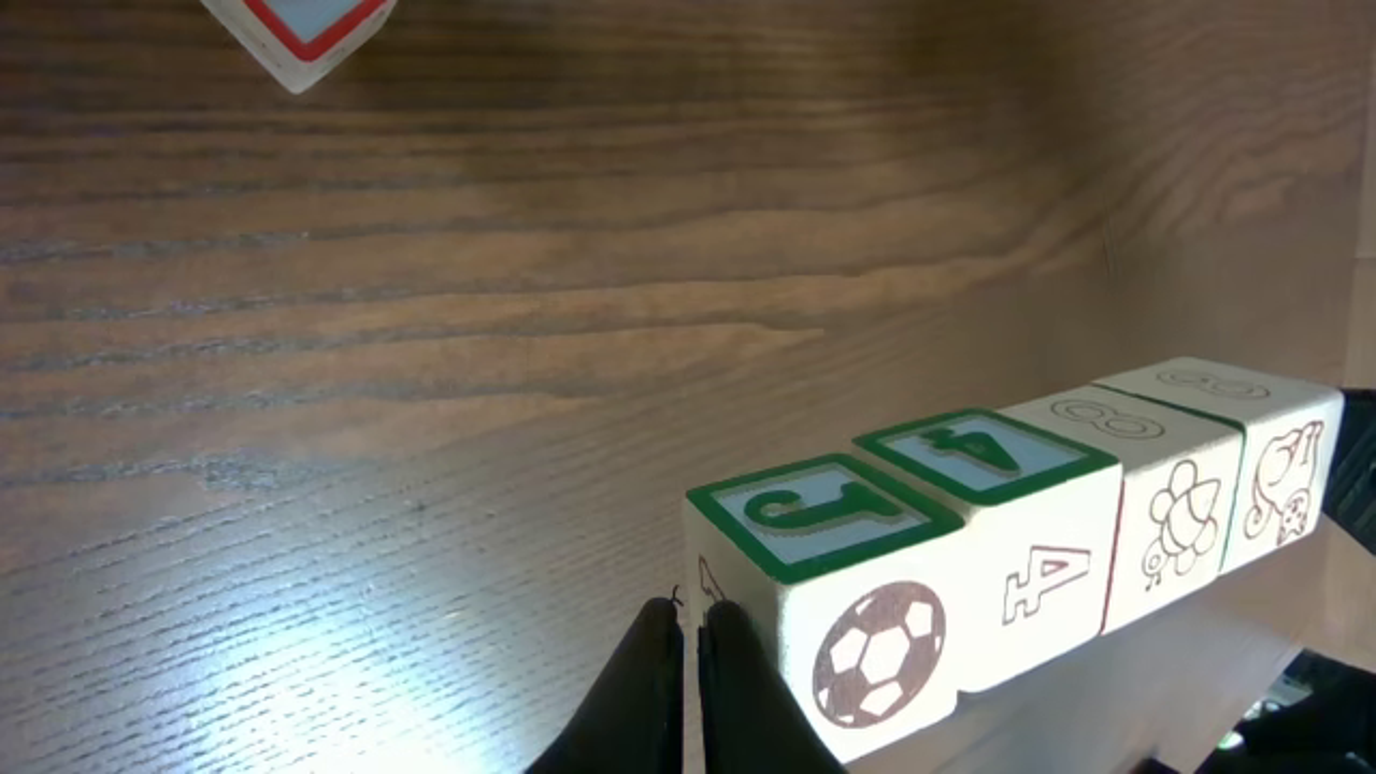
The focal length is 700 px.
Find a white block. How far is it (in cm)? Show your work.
Location: (1177, 450)
Edge pixels: (1107, 390), (1198, 588)
Apparent size = sqrt((1198 - 1107)^2 + (588 - 390)^2) = 218 px
Actual size ≈ 3.7 cm
Distance = focal length * actual size / apparent size = 700 * 3.7 / 218 = 11.9 cm
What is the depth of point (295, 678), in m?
0.188
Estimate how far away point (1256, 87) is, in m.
0.464
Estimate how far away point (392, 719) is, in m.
0.204
